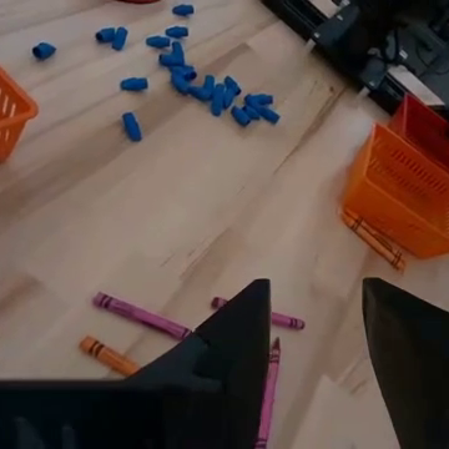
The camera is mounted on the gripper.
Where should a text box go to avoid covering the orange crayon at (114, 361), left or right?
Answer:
right
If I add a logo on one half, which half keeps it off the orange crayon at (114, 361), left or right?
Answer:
right
